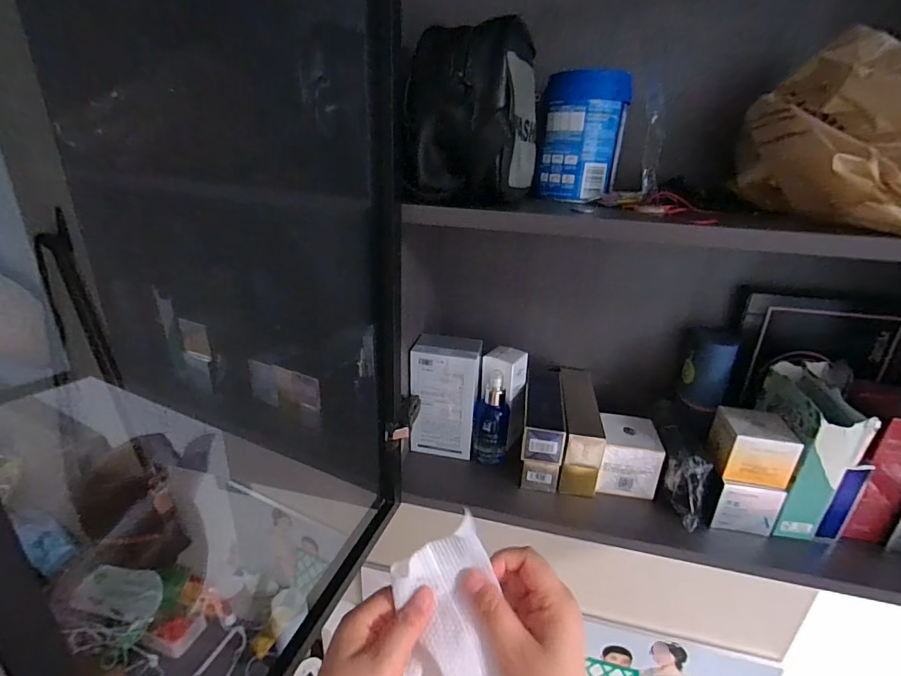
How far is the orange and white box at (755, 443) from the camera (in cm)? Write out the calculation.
Edge pixels: (708, 438), (802, 453)
True span ≈ 11.6 cm
Apparent span = √((802 - 708)² + (453 - 438)²) = 95 px
Focal length ≈ 430 px
Distance from the camera = focal length × true span / apparent span = 430 × 11.6 / 95 = 52.5 cm
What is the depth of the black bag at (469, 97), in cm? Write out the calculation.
Edge pixels: (469, 24), (469, 203)
True span ≈ 18.4 cm
Apparent span = 203 - 24 = 179 px
Distance from the camera = focal length × true span / apparent span = 430 × 18.4 / 179 = 44.2 cm
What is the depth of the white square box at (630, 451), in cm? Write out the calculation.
Edge pixels: (631, 416), (631, 498)
True span ≈ 11.3 cm
Apparent span = 498 - 416 = 82 px
Distance from the camera = focal length × true span / apparent span = 430 × 11.3 / 82 = 59.3 cm
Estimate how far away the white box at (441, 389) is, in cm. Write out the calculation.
Edge pixels: (448, 336), (435, 455)
True span ≈ 17.4 cm
Apparent span = √((448 - 435)² + (455 - 336)²) = 120 px
Distance from the camera = focal length × true span / apparent span = 430 × 17.4 / 120 = 62.3 cm
